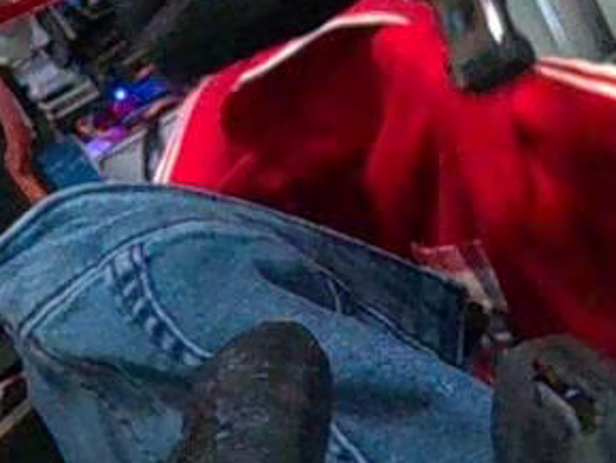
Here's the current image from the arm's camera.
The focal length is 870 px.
### Quick one: depth of the point at x=506, y=144?
12.1 inches

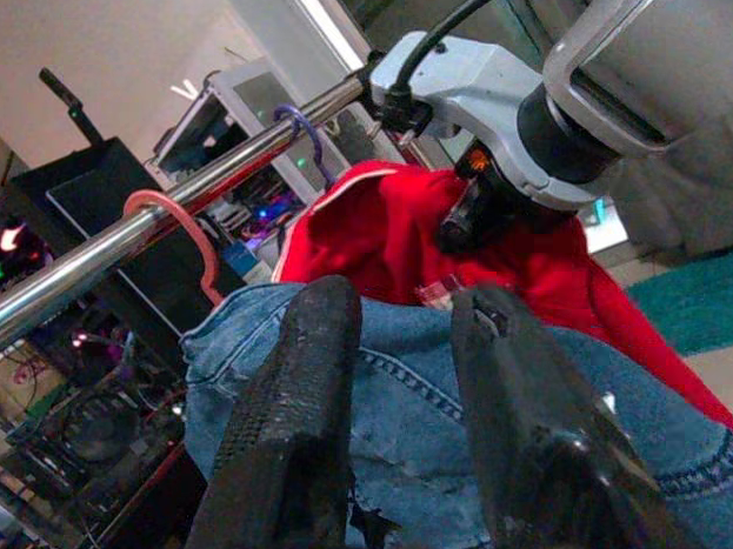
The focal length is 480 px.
### Quick one: depth of the point at x=677, y=125?
7.0 inches

